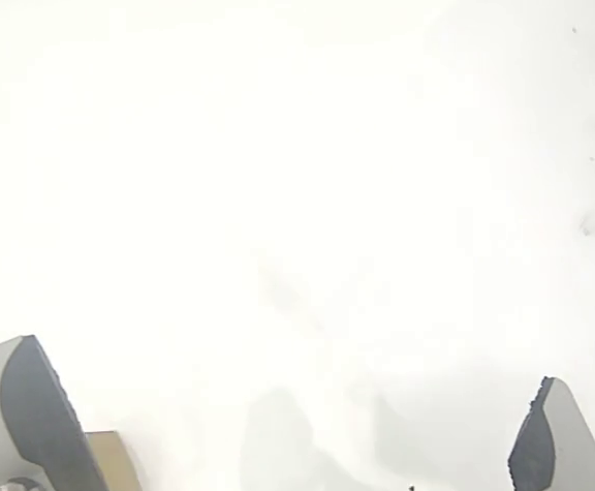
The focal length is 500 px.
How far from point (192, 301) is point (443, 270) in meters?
0.118

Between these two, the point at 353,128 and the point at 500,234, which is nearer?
the point at 500,234

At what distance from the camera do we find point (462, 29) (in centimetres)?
24.9

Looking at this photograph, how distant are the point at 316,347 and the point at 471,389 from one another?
2.68 inches

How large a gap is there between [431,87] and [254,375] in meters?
0.155

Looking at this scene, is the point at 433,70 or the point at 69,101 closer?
the point at 433,70

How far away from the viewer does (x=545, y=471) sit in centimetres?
9.2

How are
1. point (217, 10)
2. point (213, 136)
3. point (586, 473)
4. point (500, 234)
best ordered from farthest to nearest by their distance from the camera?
point (217, 10), point (213, 136), point (500, 234), point (586, 473)

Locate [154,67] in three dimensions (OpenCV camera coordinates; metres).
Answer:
(-0.078, -0.096, 0.295)

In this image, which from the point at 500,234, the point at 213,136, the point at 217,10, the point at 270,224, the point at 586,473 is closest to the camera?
the point at 586,473

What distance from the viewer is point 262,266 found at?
0.237m

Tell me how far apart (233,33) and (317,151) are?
87mm

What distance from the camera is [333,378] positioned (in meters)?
0.210

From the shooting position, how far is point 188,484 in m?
0.211

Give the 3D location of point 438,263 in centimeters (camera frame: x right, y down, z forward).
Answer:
(6.1, 0.7, 21.5)

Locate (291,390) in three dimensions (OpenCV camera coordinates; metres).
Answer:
(-0.003, 0.063, 0.213)

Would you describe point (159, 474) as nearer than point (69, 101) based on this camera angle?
Yes

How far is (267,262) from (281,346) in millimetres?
41

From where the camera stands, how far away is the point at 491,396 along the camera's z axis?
19.1 cm

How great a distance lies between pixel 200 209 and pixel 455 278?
12.7 cm

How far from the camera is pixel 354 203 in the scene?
9.25 inches

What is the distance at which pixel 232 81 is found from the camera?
0.276 metres

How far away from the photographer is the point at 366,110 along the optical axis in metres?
0.249
